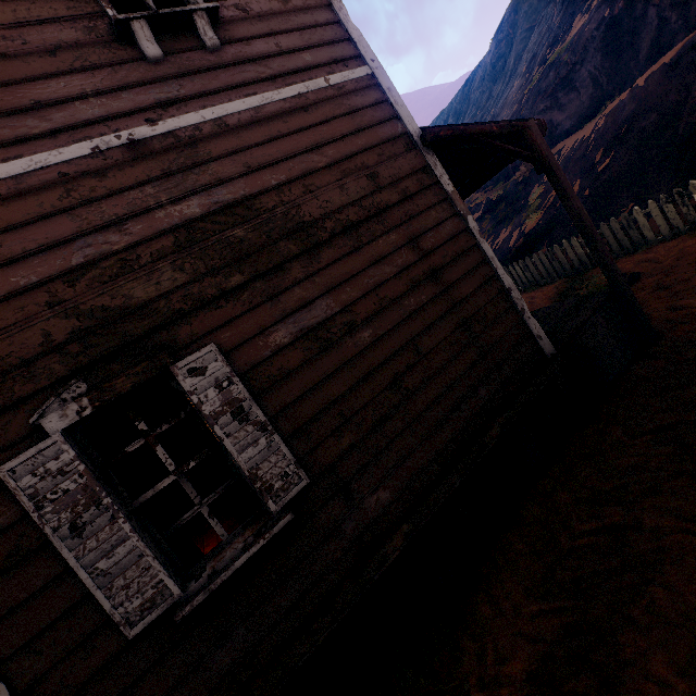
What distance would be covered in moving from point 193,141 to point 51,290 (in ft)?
5.51

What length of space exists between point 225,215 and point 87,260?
110cm

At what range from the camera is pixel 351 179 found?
3.60 meters

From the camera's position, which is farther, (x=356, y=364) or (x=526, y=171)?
(x=526, y=171)

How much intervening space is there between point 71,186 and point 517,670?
4.79m

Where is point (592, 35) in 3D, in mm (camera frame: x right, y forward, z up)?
(11576, 16500, 14824)

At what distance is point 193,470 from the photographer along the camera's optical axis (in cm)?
913

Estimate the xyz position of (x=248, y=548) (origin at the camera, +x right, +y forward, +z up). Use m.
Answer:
(-0.73, 2.54, -1.46)

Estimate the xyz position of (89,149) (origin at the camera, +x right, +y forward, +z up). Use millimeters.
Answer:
(-1993, 2686, 1532)

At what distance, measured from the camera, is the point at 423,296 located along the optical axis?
3711 mm

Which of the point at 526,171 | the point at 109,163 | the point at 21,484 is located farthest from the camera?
the point at 526,171

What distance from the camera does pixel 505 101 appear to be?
91.9ft

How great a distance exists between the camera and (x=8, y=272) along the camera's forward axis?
7.78ft

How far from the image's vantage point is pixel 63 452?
2264 millimetres

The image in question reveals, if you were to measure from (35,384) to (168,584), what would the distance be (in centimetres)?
161

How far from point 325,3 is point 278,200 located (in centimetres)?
256

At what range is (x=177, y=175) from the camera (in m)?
2.93

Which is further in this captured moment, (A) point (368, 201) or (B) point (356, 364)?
(A) point (368, 201)

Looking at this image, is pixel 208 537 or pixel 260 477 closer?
pixel 260 477

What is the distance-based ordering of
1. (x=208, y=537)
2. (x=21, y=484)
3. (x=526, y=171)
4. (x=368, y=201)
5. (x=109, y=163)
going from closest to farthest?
(x=21, y=484) < (x=109, y=163) < (x=368, y=201) < (x=208, y=537) < (x=526, y=171)

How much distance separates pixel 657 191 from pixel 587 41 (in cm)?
1318

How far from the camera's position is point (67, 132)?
2.67 m

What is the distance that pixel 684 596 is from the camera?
2289 millimetres
